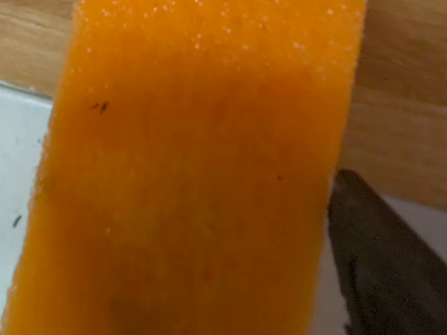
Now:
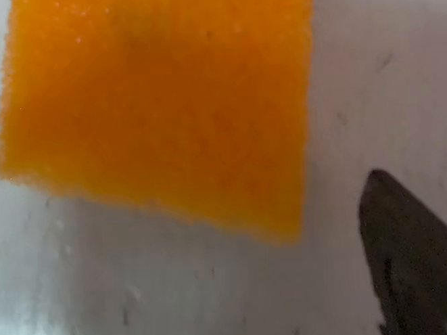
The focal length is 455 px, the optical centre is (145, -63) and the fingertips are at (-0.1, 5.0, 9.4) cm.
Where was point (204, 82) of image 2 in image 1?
out of view
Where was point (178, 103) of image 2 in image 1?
out of view
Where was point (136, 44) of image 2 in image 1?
out of view
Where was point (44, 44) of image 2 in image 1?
[43, 311]
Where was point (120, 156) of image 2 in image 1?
out of view
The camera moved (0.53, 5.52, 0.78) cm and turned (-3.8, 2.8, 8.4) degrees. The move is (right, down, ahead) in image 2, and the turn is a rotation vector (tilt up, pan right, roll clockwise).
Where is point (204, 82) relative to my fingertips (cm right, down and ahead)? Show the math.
Match in image 1: out of view, so can't triangulate
Depth ≈ 9.4 cm
Right of the camera ≈ 1.2 cm
Down from the camera ≈ 2.8 cm
Offset = (right, down, depth) - fingertips = (1.2, 2.8, 9.4) - (-0.1, 5.0, 9.4) = (1.3, -2.2, 0.0) cm
Between the fingers? no
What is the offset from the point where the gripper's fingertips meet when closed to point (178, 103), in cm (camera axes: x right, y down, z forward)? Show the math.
Match in image 1: out of view, so can't triangulate
Depth ≈ 9.5 cm
Right of the camera ≈ 0.7 cm
Down from the camera ≈ 3.2 cm
Offset = (right, down, depth) - fingertips = (0.7, 3.2, 9.5) - (-0.1, 5.0, 9.4) = (0.8, -1.8, 0.1) cm
Between the fingers? maybe
